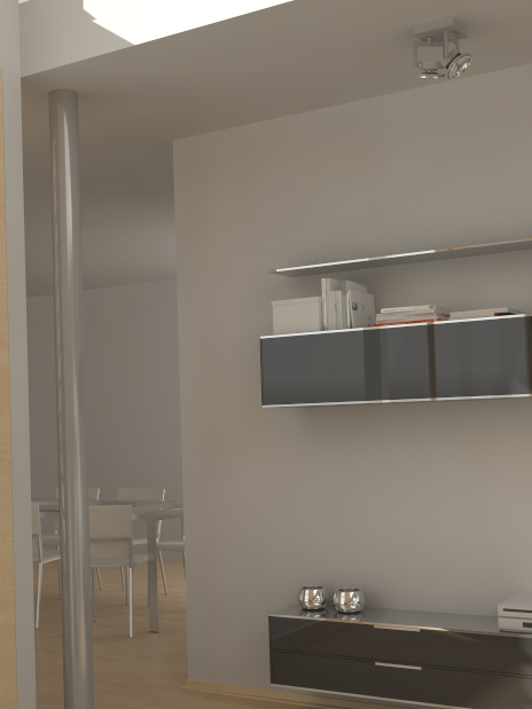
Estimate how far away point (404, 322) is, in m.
4.171
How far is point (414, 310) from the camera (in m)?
4.181
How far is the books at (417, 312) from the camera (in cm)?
417.9
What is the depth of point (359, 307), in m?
4.332
